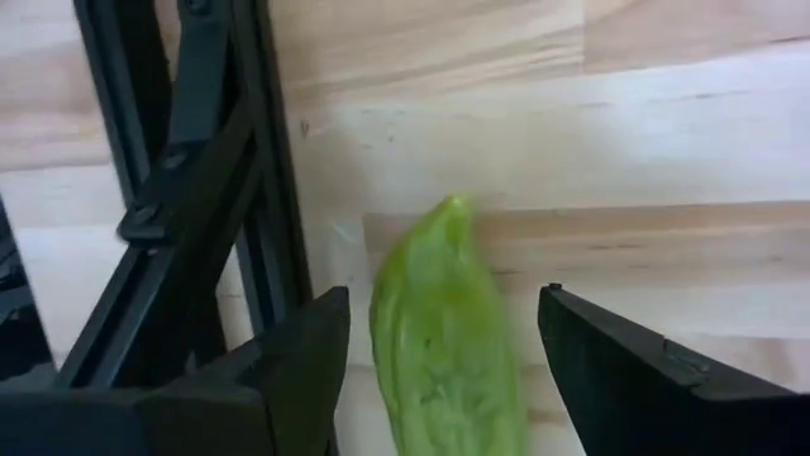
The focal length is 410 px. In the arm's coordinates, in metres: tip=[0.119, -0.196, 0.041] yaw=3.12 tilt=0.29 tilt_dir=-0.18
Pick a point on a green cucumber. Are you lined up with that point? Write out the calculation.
Green cucumber: pixel (446, 336)
Where the gripper would land: (459, 275)
Error right in the image ≈ -0.003 m
Error up in the image ≈ -0.019 m
Image right, in the arm's axes = (cos(yaw), sin(yaw)) = (cos(3.12), sin(3.12)) = (-1.000, 0.022)
Image up, in the arm's axes = (-sin(yaw), cos(yaw)) = (-0.022, -1.000)
Move = error right · image right + error up · image up = -0.003 · (-1.000, 0.022) + (-0.019) · (-0.022, -1.000) = (0.003, 0.019) m
Goal = tip + move = (0.119, -0.196) + (0.003, 0.019) = (0.122, -0.177) m
Length of the move = √(0.003² + 0.019²) = 0.019 m
Lined up (within 0.02 m)? 0.019 < 0.02, so yes
